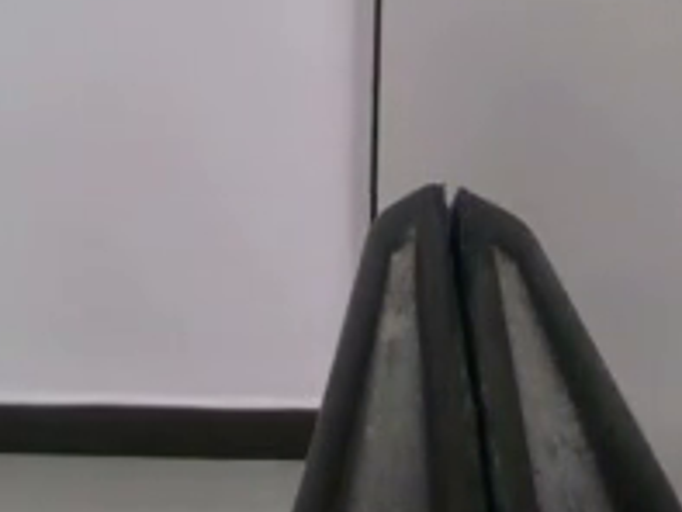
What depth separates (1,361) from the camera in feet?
3.439

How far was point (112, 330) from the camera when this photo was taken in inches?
40.11

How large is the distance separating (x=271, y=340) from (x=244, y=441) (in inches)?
5.17

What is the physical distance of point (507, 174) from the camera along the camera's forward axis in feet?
1.808

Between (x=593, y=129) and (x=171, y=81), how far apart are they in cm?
40.0

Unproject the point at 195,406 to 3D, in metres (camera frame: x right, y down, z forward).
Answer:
(-0.138, 0.143, 1.074)

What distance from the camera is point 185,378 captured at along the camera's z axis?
3.471 ft

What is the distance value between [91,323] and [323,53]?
0.356 m

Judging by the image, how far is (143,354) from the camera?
1.038 meters

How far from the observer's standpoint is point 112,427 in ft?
3.579

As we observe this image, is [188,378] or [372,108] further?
[188,378]

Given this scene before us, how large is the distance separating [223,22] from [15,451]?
1.726 feet

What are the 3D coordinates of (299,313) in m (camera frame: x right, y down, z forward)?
(-0.037, 0.051, 1.002)

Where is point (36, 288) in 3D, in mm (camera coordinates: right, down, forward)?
(-265, 29, 988)

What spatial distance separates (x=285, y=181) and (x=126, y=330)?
0.225 m

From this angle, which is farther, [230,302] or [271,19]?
[230,302]

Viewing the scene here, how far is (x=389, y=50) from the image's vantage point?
1.644 feet

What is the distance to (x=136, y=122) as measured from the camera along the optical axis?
869 mm

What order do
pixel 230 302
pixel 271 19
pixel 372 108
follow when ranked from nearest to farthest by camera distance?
1. pixel 372 108
2. pixel 271 19
3. pixel 230 302

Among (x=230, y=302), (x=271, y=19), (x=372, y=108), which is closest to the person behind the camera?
(x=372, y=108)

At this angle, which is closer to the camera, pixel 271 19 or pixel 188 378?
pixel 271 19

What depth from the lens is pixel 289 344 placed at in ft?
3.364

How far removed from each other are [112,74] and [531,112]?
16.21 inches
